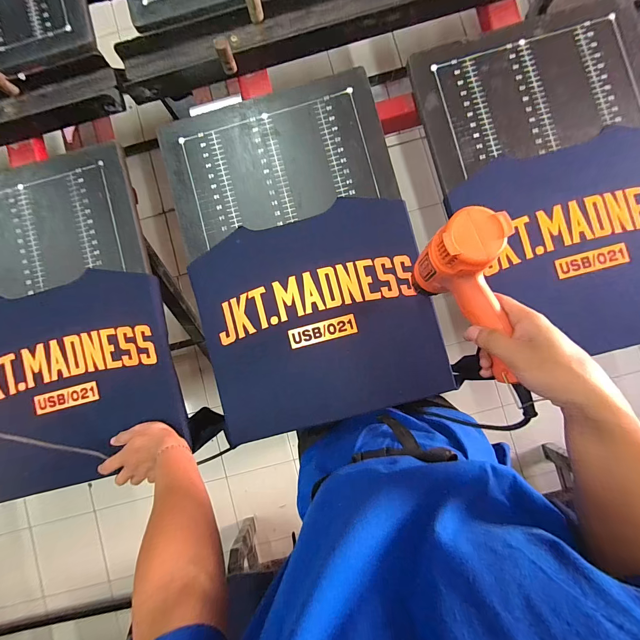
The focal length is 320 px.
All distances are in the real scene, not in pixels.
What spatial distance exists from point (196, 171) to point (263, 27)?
1.006 ft

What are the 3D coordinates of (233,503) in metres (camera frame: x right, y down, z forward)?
(-0.397, 0.838, 1.467)

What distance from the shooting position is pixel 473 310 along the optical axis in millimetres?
360

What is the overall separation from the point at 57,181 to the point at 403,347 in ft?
2.307

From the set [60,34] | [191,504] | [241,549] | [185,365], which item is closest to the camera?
[191,504]

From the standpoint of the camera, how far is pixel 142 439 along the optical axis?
53.0 cm

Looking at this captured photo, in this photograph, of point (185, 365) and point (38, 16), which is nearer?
point (38, 16)

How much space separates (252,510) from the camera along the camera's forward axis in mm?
1492

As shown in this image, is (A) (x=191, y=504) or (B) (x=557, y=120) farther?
(B) (x=557, y=120)

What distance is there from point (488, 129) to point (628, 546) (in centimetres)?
61.3

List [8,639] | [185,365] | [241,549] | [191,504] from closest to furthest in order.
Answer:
[191,504]
[241,549]
[185,365]
[8,639]

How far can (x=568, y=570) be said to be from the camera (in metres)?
0.231

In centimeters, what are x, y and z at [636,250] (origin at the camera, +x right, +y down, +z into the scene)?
(54.3, -12.0, 55.1)

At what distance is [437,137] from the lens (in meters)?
0.571

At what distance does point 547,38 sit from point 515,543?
796 millimetres

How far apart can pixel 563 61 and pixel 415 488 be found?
76.6 centimetres

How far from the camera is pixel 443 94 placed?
0.577 m

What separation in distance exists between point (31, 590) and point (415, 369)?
228.3 cm

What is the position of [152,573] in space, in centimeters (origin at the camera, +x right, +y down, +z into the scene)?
(-17.0, 25.8, 32.7)

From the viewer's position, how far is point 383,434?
49.1 centimetres

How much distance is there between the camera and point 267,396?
22.55 inches

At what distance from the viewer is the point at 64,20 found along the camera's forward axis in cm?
62.8

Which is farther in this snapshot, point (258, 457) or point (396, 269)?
point (258, 457)
